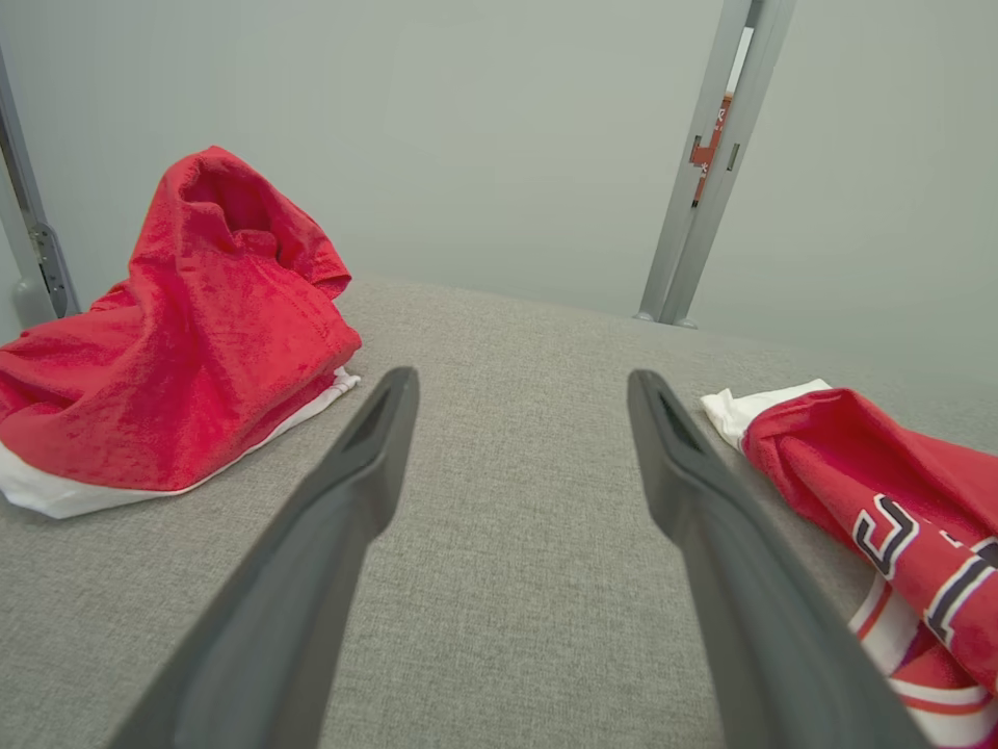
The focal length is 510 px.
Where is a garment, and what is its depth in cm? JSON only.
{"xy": [149, 386], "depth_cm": 22.3}
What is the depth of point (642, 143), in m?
0.662
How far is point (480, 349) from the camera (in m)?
0.370
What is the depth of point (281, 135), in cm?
69.6
